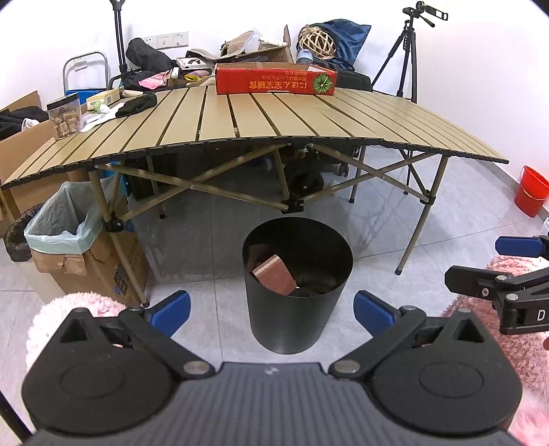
- If you stretched a string from the point at (437,386) straight to the point at (333,94), how long would it be? A rough figure will do. Don't use digits.
- seven hundred seventy-three millimetres
- Point to a brown block.
- (274,274)
- Work out how far the point at (379,251) is from the camera's viewpoint. A rough figure will do. Don't use digits.
- nine hundred thirteen millimetres
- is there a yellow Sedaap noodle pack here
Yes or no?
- no
